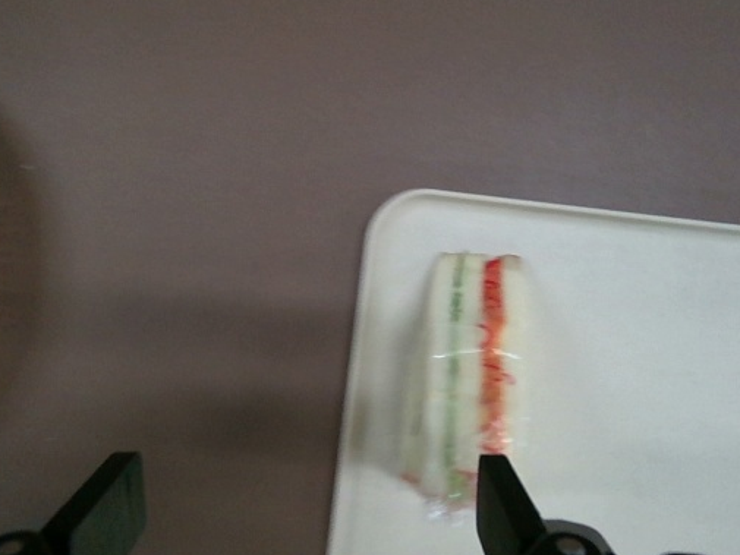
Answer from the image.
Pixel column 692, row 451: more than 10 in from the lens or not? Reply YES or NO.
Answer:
YES
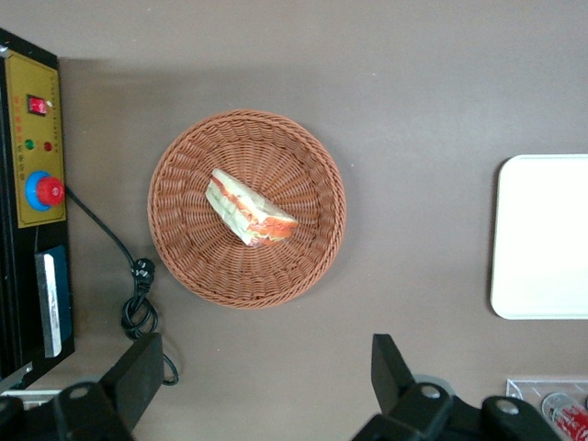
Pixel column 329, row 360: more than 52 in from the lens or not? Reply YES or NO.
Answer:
NO
